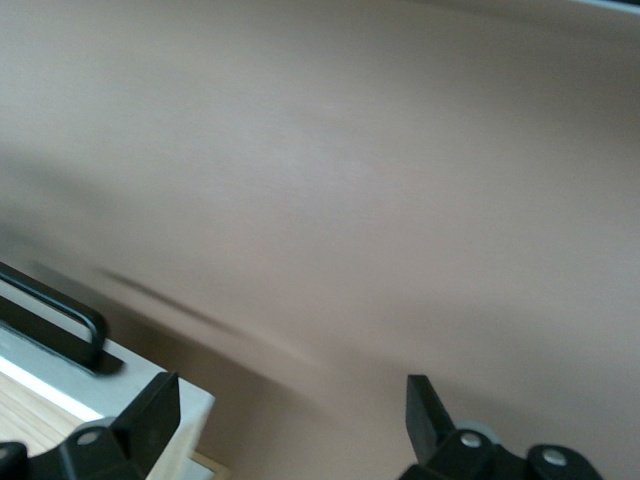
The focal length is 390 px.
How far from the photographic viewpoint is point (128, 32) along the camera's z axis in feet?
1.449

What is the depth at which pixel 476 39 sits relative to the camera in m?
0.360

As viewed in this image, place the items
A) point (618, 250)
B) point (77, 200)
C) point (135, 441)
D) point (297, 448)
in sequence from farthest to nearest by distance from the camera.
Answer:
point (77, 200), point (297, 448), point (618, 250), point (135, 441)

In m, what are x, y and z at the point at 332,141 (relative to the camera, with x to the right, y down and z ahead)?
(0.010, -0.101, 0.391)

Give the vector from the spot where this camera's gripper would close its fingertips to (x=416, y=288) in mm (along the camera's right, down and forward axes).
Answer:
(102, -14, 212)

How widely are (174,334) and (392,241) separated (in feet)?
0.865

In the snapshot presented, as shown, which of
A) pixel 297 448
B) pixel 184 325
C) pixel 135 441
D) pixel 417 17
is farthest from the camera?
pixel 184 325

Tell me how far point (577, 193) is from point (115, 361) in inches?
16.19

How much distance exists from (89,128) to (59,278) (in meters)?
0.186

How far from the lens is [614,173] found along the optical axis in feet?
1.105

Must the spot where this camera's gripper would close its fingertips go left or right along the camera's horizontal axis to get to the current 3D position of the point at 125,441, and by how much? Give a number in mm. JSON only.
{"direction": "left", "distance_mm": 47}

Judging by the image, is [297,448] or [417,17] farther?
[297,448]

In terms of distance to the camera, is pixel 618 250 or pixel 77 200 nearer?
pixel 618 250

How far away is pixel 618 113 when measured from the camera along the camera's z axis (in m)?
0.335

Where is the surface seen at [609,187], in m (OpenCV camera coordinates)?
(0.253, -0.048, 0.338)

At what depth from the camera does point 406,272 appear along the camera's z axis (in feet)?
1.238

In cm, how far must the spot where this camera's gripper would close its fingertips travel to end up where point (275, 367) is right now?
25.9

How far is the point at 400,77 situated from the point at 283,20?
0.455 feet

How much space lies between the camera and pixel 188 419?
0.819ft

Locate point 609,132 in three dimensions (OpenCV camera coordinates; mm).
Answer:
(253, -96, 337)

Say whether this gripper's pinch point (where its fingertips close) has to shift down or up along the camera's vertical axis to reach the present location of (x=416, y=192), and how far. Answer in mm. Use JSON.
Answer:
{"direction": "up", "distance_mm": 107}

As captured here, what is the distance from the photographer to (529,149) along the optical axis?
0.351 m

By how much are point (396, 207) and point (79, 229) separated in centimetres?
37.4

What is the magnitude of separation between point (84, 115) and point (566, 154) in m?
0.521

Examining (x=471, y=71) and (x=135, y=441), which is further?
(x=471, y=71)

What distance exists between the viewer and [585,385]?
0.345 m

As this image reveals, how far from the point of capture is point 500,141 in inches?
14.04
